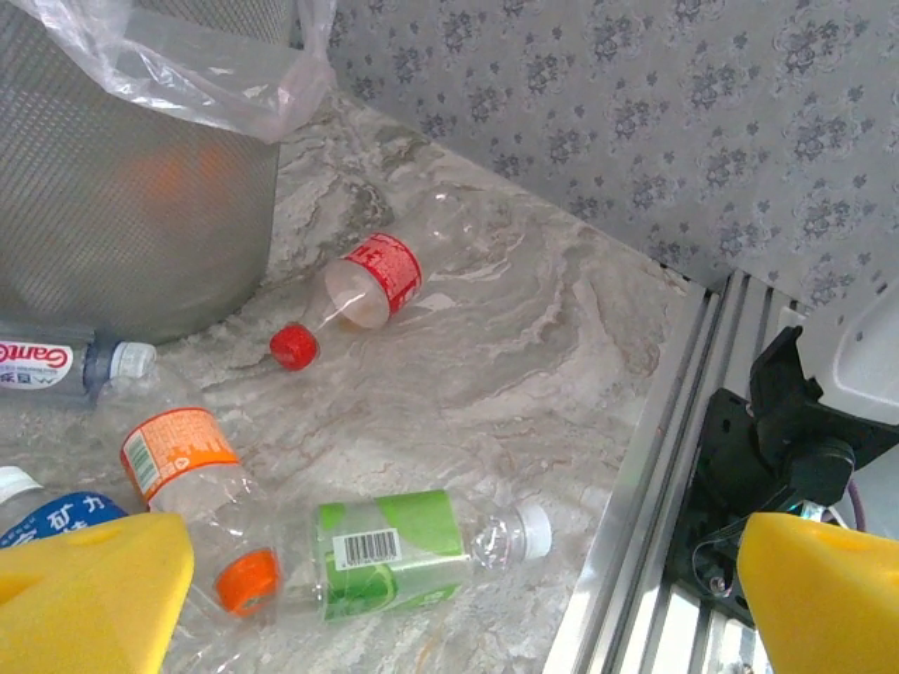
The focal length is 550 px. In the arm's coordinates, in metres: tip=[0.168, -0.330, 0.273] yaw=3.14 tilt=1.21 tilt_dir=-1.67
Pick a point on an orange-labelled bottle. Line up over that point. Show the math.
Orange-labelled bottle: pixel (183, 462)
Where the gripper would land: below the image
Gap right in the image ≈ -0.102 m
Gap up in the image ≈ 0.109 m
Image right, in the arm's axes = (cos(yaw), sin(yaw)) = (cos(3.14), sin(3.14)) = (-1.000, 0.002)
Image up, in the arm's axes = (-sin(yaw), cos(yaw)) = (-0.002, -1.000)
Move = gap right × image right + gap up × image up = -0.102 × (-1.000, 0.002) + 0.109 × (-0.002, -1.000) = (0.102, -0.109) m
Target = tip + move = (0.168, -0.330) + (0.102, -0.109) = (0.270, -0.439) m
Distance to move = √(0.102² + (-0.109)²) = 0.149 m
Already lined up (within 0.02 m)? 0.149 ≥ 0.02, so no
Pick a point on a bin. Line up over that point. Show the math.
Bin: pixel (127, 211)
Where the gripper would land: below the image
Gap right in the image ≈ -0.157 m
Gap up in the image ≈ 0.213 m
Image right, in the arm's axes = (cos(yaw), sin(yaw)) = (cos(3.14), sin(3.14)) = (-1.000, 0.002)
Image up, in the arm's axes = (-sin(yaw), cos(yaw)) = (-0.002, -1.000)
Move = gap right × image right + gap up × image up = -0.157 × (-1.000, 0.002) + 0.213 × (-0.002, -1.000) = (0.157, -0.213) m
Target = tip + move = (0.168, -0.330) + (0.157, -0.213) = (0.325, -0.543) m
Distance to move = √(0.157² + (-0.213)²) = 0.265 m
Already lined up (within 0.02 m)? 0.265 ≥ 0.02, so no
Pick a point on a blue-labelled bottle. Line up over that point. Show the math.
Blue-labelled bottle: pixel (56, 514)
Where the gripper would land: below the image
Gap right in the image ≈ -0.146 m
Gap up in the image ≈ 0.073 m
Image right, in the arm's axes = (cos(yaw), sin(yaw)) = (cos(3.14), sin(3.14)) = (-1.000, 0.002)
Image up, in the arm's axes = (-sin(yaw), cos(yaw)) = (-0.002, -1.000)
Move = gap right × image right + gap up × image up = -0.146 × (-1.000, 0.002) + 0.073 × (-0.002, -1.000) = (0.146, -0.073) m
Target = tip + move = (0.168, -0.330) + (0.146, -0.073) = (0.314, -0.403) m
Distance to move = √(0.146² + (-0.073)²) = 0.163 m
Already lined up (within 0.02 m)? 0.163 ≥ 0.02, so no
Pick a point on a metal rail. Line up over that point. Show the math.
Metal rail: pixel (660, 462)
Where the gripper would land: below the image
Gap right in the image ≈ 0.231 m
Gap up in the image ≈ 0.193 m
Image right, in the arm's axes = (cos(yaw), sin(yaw)) = (cos(3.14), sin(3.14)) = (-1.000, 0.002)
Image up, in the arm's axes = (-sin(yaw), cos(yaw)) = (-0.002, -1.000)
Move = gap right × image right + gap up × image up = 0.231 × (-1.000, 0.002) + 0.193 × (-0.002, -1.000) = (-0.231, -0.193) m
Target = tip + move = (0.168, -0.330) + (-0.231, -0.193) = (-0.063, -0.523) m
Distance to move = √((-0.231)² + (-0.193)²) = 0.301 m
Already lined up (within 0.02 m)? 0.301 ≥ 0.02, so no
